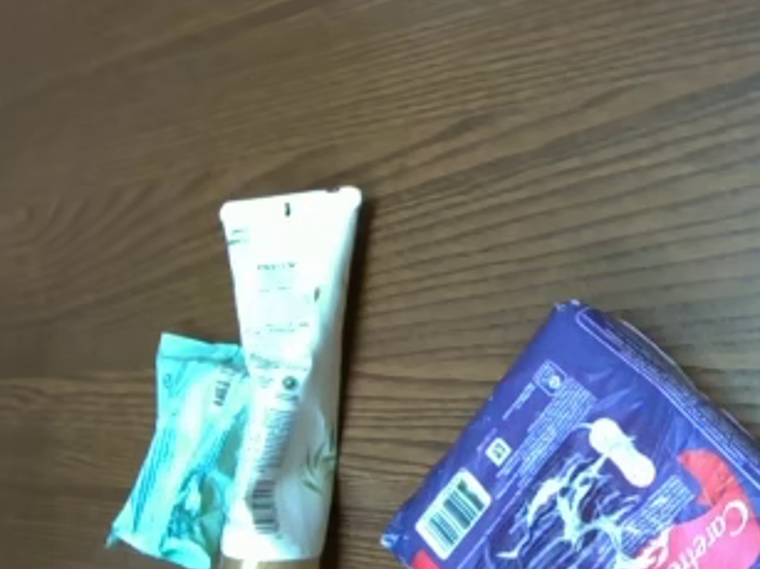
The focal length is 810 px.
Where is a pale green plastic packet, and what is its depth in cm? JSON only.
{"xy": [177, 508], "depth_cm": 40.2}
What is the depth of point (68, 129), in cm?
55.5
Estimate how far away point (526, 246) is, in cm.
37.4
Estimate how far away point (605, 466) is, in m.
0.283
